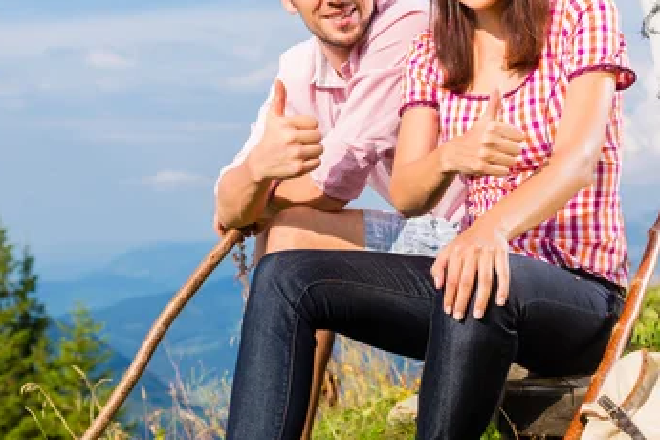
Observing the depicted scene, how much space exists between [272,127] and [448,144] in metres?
0.73

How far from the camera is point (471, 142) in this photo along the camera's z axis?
3452 millimetres

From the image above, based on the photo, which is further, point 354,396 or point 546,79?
point 354,396

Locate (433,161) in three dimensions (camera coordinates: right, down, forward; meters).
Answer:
(0.29, -0.17, 3.63)

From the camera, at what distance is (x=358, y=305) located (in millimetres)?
3511

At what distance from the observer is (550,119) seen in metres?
3.72

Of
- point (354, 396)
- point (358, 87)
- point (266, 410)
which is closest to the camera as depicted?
point (266, 410)

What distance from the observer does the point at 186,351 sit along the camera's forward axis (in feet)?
24.7

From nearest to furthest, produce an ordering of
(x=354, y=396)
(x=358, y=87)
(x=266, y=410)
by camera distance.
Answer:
(x=266, y=410) < (x=358, y=87) < (x=354, y=396)

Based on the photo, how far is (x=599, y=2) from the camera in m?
3.71

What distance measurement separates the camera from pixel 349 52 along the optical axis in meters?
4.55

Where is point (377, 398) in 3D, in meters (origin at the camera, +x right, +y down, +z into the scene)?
(0.26, 0.96, 6.89)

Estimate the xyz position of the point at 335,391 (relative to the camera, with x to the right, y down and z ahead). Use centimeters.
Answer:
(3, 96, 718)

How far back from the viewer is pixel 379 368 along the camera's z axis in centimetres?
743

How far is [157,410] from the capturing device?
6.53 m

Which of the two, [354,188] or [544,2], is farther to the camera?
[354,188]

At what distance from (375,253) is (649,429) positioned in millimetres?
895

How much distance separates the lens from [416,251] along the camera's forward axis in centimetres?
465

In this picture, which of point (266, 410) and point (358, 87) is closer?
point (266, 410)

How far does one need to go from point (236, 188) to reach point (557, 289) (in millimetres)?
1352

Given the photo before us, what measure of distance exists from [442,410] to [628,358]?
51 centimetres

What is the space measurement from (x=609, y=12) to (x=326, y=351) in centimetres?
155

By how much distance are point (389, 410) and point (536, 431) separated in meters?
2.78
